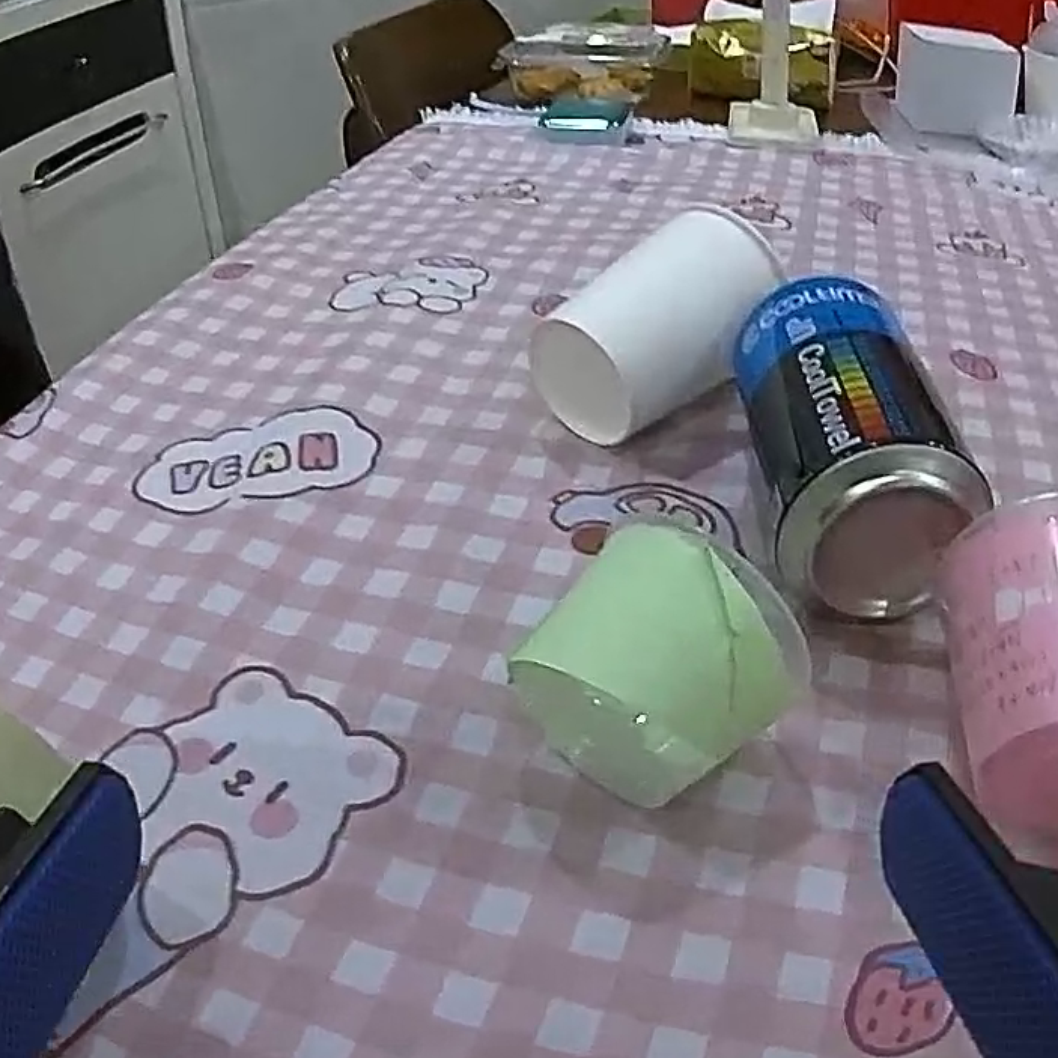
> How long do you think the white paper cup located at (640, 336) is? [inches] Format: JSON
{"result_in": 4.2}
> What's farther from the viewpoint: the dark can or the pink cup located at (1057, 587)? Format: JSON
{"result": "dark can"}
> Find the true width of the white paper cup located at (640, 336). [inches] Format: JSON
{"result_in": 2.3}
> how far away is the white paper cup located at (640, 336) from the camera in this shot
[inches] Format: JSON
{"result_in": 12.6}
